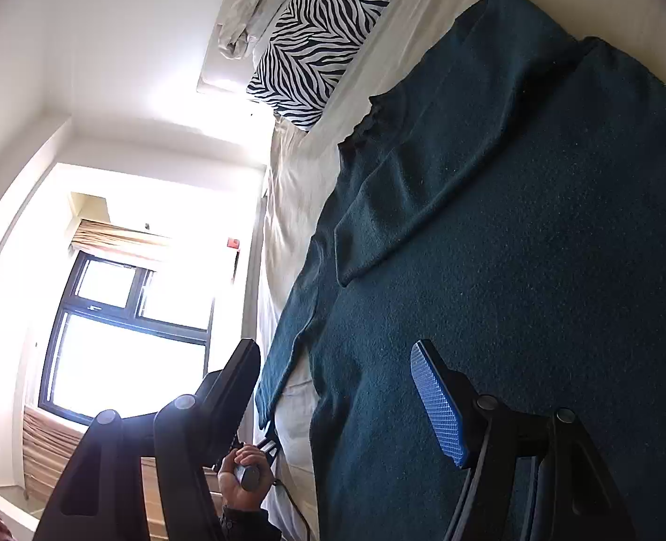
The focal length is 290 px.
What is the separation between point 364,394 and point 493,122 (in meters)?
0.273

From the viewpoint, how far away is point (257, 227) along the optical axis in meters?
2.049

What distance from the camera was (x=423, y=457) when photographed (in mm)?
179

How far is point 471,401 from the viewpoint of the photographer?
2.81 inches

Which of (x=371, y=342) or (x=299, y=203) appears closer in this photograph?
(x=371, y=342)

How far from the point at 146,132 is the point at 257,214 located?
138.0 cm

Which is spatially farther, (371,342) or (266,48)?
(266,48)

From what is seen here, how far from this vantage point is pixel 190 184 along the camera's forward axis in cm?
227.7

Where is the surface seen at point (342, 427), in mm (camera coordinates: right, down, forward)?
(11, 178, 294)

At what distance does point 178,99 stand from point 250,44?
144.6 centimetres

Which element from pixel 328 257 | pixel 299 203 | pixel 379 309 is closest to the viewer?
pixel 379 309

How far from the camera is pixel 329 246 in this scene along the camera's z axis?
1.382 feet

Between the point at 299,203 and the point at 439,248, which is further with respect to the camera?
the point at 299,203

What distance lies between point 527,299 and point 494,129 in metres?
0.129

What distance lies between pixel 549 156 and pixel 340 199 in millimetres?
311

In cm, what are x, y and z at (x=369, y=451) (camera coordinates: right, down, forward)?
(3.5, 17.5, 24.0)

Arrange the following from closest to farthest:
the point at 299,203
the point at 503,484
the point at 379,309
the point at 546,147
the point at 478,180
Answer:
1. the point at 503,484
2. the point at 546,147
3. the point at 478,180
4. the point at 379,309
5. the point at 299,203

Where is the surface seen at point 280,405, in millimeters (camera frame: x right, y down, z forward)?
(-95, 245, 483)

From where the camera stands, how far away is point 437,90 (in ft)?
0.807

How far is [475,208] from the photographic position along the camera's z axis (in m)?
0.190

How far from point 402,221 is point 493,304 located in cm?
13.3

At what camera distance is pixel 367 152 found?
377 mm

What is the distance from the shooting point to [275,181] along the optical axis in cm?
104.4
